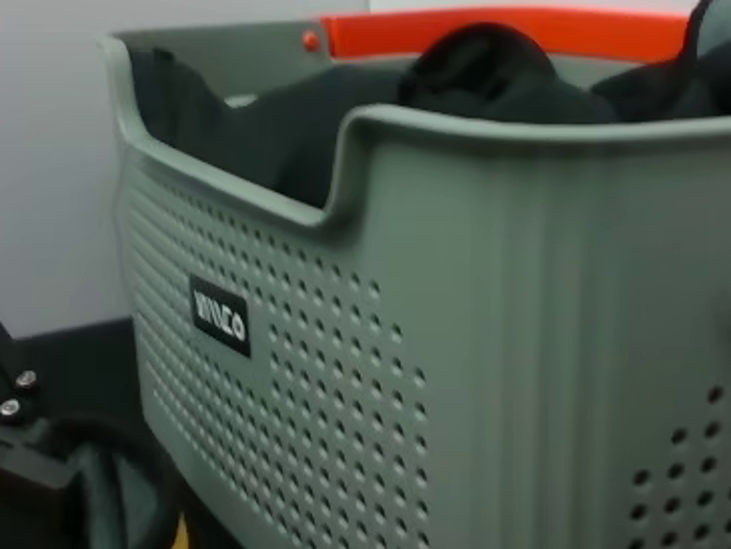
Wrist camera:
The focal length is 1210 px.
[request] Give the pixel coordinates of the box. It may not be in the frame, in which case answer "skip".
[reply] <513, 367>
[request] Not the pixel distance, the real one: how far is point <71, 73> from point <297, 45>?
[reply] It's about 16.5 cm.
